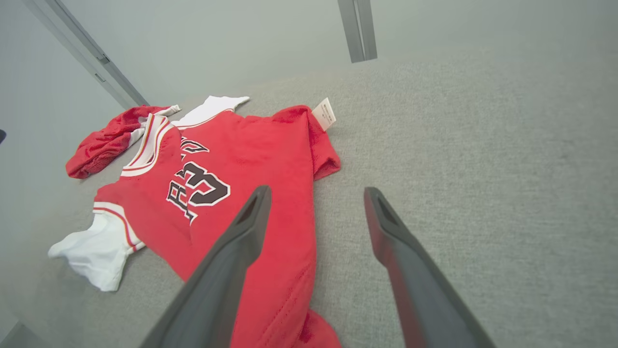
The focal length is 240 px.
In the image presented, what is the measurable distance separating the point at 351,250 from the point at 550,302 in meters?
0.12

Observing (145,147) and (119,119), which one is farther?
(119,119)

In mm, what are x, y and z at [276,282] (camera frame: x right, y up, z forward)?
(-23, -78, 170)

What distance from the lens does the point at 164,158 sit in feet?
1.16

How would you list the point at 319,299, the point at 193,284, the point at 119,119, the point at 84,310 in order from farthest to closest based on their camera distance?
the point at 119,119, the point at 84,310, the point at 319,299, the point at 193,284

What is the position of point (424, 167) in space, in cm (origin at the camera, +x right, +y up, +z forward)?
(9.9, 0.4, 20.3)

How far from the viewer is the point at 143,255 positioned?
260 millimetres

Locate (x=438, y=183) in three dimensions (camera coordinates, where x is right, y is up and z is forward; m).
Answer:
(0.103, -0.009, 0.189)

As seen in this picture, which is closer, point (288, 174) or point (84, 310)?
point (288, 174)

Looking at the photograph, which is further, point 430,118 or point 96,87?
point 96,87

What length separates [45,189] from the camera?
0.74 meters

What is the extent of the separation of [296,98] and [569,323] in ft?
1.15

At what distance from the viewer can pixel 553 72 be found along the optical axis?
0.762ft

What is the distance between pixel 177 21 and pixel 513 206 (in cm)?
95.6

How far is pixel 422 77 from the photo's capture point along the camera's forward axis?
29.5 centimetres

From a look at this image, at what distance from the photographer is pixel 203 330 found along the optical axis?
0.177 ft

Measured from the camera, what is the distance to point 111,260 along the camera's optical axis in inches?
10.20

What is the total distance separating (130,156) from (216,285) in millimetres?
490

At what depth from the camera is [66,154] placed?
31.17 inches

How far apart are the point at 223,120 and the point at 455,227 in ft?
1.09

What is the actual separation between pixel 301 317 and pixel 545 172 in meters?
0.20

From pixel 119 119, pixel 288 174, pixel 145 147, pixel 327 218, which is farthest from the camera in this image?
pixel 119 119

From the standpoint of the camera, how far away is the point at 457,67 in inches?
11.32
